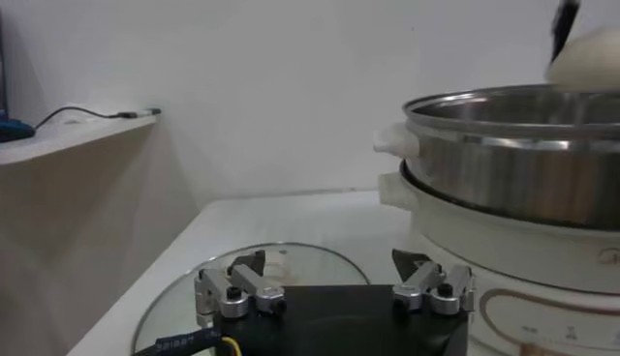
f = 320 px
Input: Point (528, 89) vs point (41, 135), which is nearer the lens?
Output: point (528, 89)
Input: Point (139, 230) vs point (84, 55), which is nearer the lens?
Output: point (84, 55)
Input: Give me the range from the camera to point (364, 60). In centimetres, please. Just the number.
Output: 62.8
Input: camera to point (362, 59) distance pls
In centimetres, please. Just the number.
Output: 62.8
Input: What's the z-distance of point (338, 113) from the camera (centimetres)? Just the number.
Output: 66.8
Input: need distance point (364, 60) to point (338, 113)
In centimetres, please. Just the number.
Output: 11.6
